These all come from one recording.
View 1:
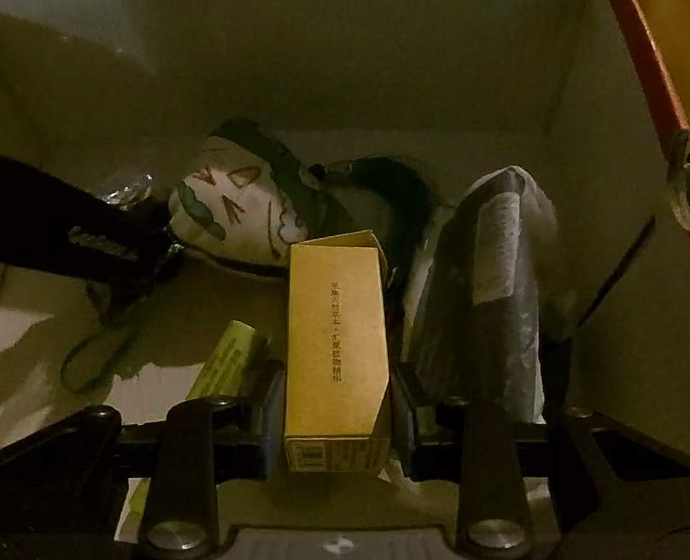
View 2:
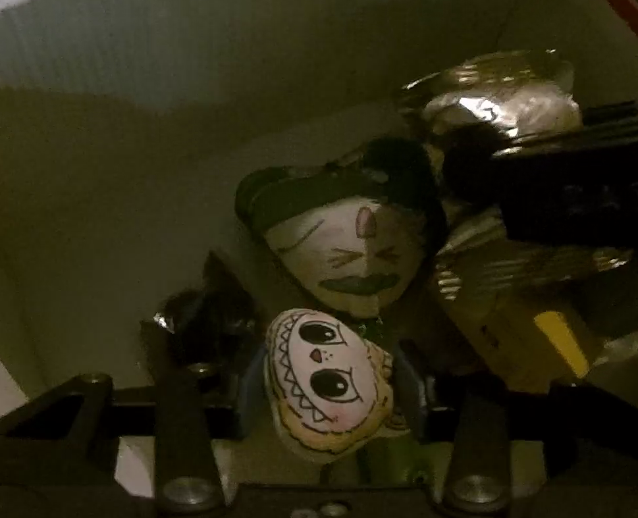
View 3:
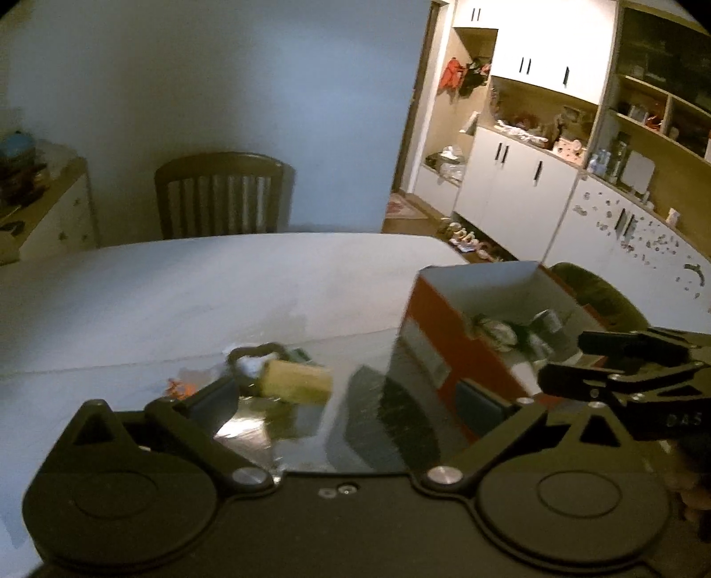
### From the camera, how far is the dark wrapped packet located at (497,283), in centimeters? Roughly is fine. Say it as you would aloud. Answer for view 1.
fourteen centimetres

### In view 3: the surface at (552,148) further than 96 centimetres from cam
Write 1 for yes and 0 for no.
1

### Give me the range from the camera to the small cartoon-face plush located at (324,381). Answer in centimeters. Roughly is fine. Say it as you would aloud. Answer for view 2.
thirteen centimetres

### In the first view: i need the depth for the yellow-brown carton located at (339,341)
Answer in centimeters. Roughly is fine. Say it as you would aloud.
fifteen centimetres

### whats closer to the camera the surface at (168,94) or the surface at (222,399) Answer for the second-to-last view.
the surface at (222,399)

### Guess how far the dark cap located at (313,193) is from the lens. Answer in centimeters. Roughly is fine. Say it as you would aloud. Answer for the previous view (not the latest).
seventeen centimetres

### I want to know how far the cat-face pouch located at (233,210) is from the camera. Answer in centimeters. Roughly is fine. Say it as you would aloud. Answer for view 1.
nineteen centimetres

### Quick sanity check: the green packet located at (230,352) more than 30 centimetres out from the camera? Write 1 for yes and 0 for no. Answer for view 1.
0

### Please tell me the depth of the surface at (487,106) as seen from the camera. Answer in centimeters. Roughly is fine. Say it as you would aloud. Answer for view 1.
twenty-two centimetres

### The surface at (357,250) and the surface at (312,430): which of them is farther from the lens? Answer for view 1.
the surface at (357,250)

